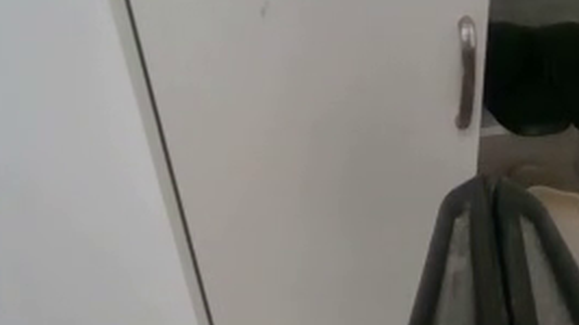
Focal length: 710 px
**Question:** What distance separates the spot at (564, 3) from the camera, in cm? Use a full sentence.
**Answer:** From the viewpoint of this photo, the spot at (564, 3) is 81.0 cm away.

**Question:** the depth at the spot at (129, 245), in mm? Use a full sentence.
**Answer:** The camera is separated from the spot at (129, 245) by 933 mm.

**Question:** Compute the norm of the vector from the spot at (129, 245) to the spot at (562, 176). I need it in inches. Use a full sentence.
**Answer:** In the real scene, the spot at (129, 245) and the spot at (562, 176) are separated by 22.3 in, point to point.

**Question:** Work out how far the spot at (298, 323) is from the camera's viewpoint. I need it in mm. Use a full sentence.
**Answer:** From the lens, the spot at (298, 323) is about 654 mm away.

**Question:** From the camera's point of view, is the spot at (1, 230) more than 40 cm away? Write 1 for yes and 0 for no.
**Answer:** 1

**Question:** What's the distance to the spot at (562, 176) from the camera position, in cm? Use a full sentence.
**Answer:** In this image, the depth of the spot at (562, 176) is roughly 91.5 cm.

